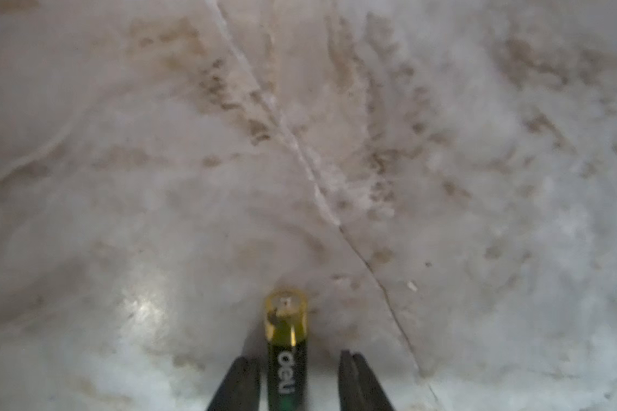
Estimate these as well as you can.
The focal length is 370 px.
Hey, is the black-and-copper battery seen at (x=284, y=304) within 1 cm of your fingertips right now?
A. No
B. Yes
A. No
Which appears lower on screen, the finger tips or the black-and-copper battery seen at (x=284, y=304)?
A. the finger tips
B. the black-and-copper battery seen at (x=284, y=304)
A. the finger tips
